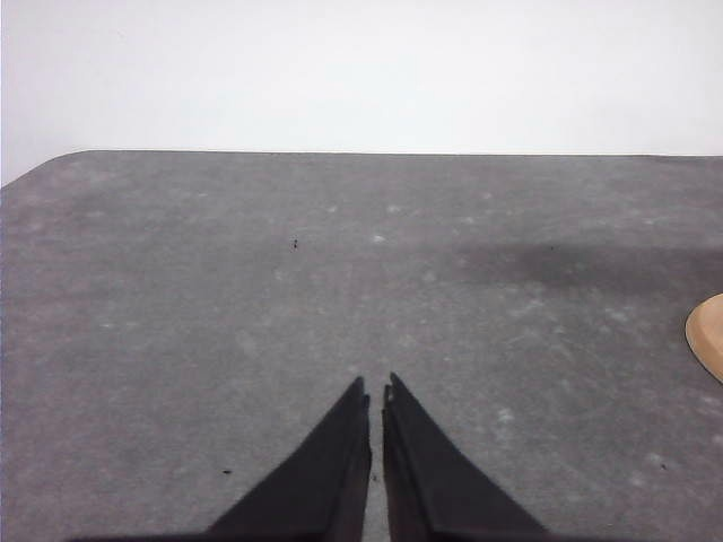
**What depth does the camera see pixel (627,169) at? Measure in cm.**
67.2 centimeters.

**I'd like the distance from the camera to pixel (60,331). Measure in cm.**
35.3 centimeters.

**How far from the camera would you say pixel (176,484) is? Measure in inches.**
9.8 inches.

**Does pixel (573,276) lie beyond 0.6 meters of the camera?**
No.

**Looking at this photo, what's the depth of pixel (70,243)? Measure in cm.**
46.6 centimeters.

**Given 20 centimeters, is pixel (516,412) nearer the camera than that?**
No.

